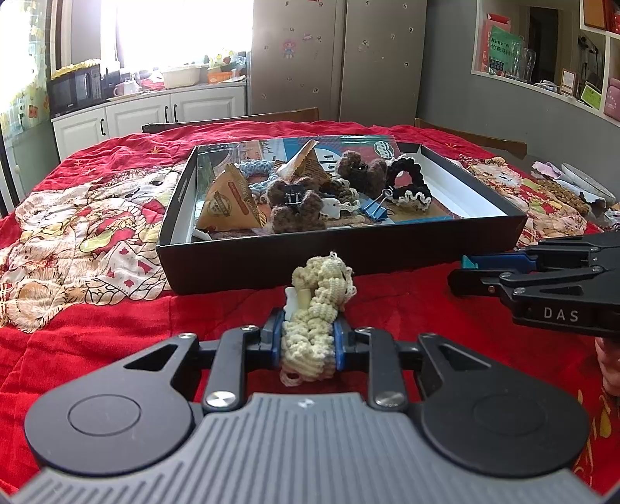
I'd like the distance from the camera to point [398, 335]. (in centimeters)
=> about 16.2cm
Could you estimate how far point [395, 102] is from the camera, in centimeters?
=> about 135.6cm
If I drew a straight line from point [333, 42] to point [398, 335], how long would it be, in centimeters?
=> about 140.6cm
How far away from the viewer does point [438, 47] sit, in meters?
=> about 1.156m
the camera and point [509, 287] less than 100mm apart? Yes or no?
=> no
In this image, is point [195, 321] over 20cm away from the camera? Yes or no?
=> no
